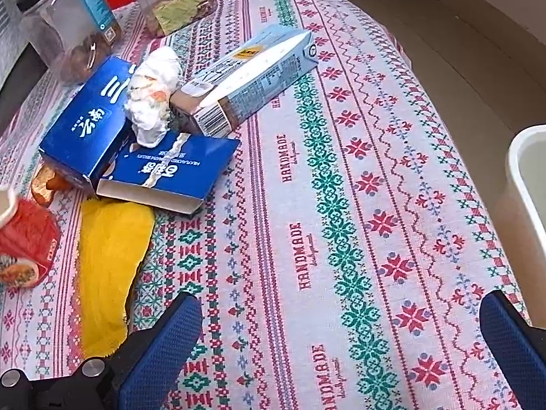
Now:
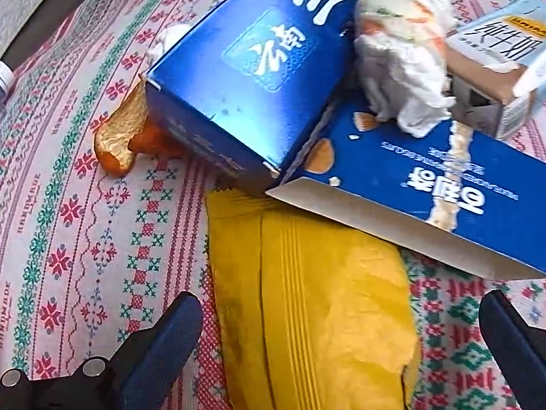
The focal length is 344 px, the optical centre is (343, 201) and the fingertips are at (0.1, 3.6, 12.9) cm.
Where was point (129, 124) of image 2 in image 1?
[47, 176]
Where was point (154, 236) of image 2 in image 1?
[60, 232]
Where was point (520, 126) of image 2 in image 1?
[230, 122]
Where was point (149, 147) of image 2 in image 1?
[56, 186]
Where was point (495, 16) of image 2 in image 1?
[231, 54]
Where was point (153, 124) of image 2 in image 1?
[56, 173]
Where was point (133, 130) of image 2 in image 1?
[49, 179]
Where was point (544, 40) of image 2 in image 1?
[248, 60]
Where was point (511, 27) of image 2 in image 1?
[233, 59]
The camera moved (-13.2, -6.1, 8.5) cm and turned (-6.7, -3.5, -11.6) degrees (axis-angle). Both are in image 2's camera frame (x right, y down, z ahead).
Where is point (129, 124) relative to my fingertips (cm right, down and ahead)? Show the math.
Match in image 1: (47, 176)
Lens distortion: too large to triangulate
Estimated depth: about 14.1 cm
Right of the camera: about -10.4 cm
Down from the camera: about -3.7 cm
From the fingertips = (right, down, depth) - fingertips = (-10.4, -3.7, 14.1) - (0.1, 3.6, 12.9) = (-10.5, -7.3, 1.2) cm
Between the fingers? no
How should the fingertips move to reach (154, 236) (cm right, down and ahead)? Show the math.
Match in image 1: (60, 232)
Lens distortion: too large to triangulate
Estimated depth: about 13.6 cm
Right of the camera: about -8.4 cm
Down from the camera: about 1.6 cm
From the fingertips = (right, down, depth) - fingertips = (-8.4, 1.6, 13.6) - (0.1, 3.6, 12.9) = (-8.5, -2.0, 0.7) cm
Between the fingers? no
